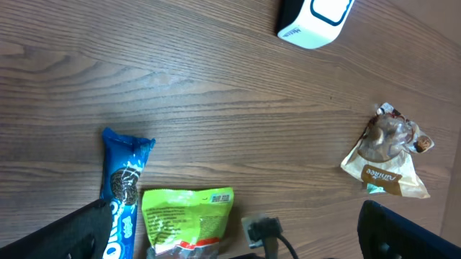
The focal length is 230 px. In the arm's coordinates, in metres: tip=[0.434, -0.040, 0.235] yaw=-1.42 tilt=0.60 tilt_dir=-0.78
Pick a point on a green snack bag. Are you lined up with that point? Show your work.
Green snack bag: at (184, 214)
Where the gripper would land, going straight down: (144, 139)
Gap right in the picture ~ 0.051 m
Gap up in the picture ~ -0.111 m
Picture right, in the arm's axes = (cos(yaw), sin(yaw)) = (cos(-1.42), sin(-1.42)) = (0.150, -0.989)
Picture up, in the arm's axes = (-sin(yaw), cos(yaw)) = (0.989, 0.150)
Move = gap right * picture right + gap up * picture up = 0.051 * (0.150, -0.989) + (-0.111) * (0.989, 0.150) = (-0.102, -0.067) m
Goal = tip + move = (0.434, -0.040) + (-0.102, -0.067) = (0.332, -0.107) m
Length of the move = sqrt((-0.102)**2 + (-0.067)**2) = 0.122 m
Lined up (within 0.02 m)? 0.122 >= 0.02, so no
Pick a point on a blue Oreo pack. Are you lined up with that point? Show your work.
Blue Oreo pack: at (128, 148)
Where the gripper would land, going straight down: (144, 139)
Gap right in the picture ~ -0.019 m
Gap up in the picture ~ -0.009 m
Picture right, in the arm's axes = (cos(yaw), sin(yaw)) = (cos(-1.42), sin(-1.42)) = (0.150, -0.989)
Picture up, in the arm's axes = (-sin(yaw), cos(yaw)) = (0.989, 0.150)
Move = gap right * picture right + gap up * picture up = -0.019 * (0.150, -0.989) + (-0.009) * (0.989, 0.150) = (-0.012, 0.017) m
Goal = tip + move = (0.434, -0.040) + (-0.012, 0.017) = (0.422, -0.023) m
Length of the move = sqrt((-0.012)**2 + 0.017**2) = 0.021 m
Lined up (within 0.02 m)? 0.021 >= 0.02, so no
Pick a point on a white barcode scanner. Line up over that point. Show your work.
White barcode scanner: at (312, 18)
Where the gripper would land, going straight down: (144, 139)
Gap right in the picture ~ 0.232 m
Gap up in the picture ~ 0.170 m
Picture right, in the arm's axes = (cos(yaw), sin(yaw)) = (cos(-1.42), sin(-1.42)) = (0.150, -0.989)
Picture up, in the arm's axes = (-sin(yaw), cos(yaw)) = (0.989, 0.150)
Move = gap right * picture right + gap up * picture up = 0.232 * (0.150, -0.989) + 0.170 * (0.989, 0.150) = (0.203, -0.204) m
Goal = tip + move = (0.434, -0.040) + (0.203, -0.204) = (0.637, -0.244) m
Length of the move = sqrt(0.203**2 + (-0.204)**2) = 0.288 m
Already lined up (within 0.02 m)? 0.288 >= 0.02, so no
